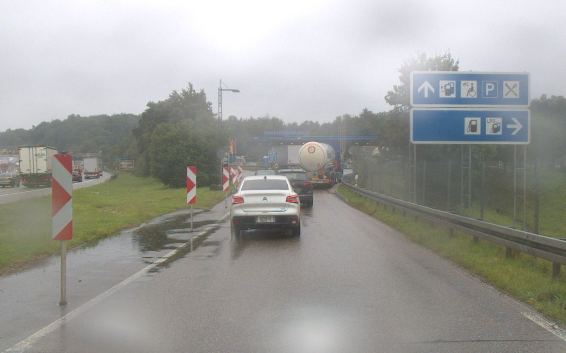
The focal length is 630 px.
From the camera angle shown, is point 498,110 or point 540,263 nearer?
point 540,263

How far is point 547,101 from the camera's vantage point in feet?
75.0

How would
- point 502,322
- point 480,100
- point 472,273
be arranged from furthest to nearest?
point 480,100, point 472,273, point 502,322

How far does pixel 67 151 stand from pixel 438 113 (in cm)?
1774

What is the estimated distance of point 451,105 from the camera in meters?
23.3

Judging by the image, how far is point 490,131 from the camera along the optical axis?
23.3 meters

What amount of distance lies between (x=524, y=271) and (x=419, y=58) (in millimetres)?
34998

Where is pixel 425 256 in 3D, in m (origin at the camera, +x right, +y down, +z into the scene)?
(2.69, 1.45, 11.84)

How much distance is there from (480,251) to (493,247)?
0.35 m

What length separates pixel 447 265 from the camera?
34.9 ft

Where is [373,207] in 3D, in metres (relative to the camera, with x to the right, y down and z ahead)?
(3.78, 1.22, 26.12)

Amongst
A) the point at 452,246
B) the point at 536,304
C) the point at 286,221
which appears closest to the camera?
the point at 536,304

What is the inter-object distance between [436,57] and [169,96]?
43623mm

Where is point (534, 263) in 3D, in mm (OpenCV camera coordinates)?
(4160, 1371, 10275)

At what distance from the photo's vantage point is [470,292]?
8.20 meters

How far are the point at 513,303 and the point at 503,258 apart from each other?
363cm

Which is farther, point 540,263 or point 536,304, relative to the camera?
point 540,263

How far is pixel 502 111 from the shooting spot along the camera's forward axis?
76.3 feet

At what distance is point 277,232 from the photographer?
587 inches

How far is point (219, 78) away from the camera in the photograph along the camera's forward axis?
57.6ft

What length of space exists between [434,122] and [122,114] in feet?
56.6

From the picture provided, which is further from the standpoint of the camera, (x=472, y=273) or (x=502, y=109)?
(x=502, y=109)

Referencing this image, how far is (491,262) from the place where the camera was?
35.1 feet
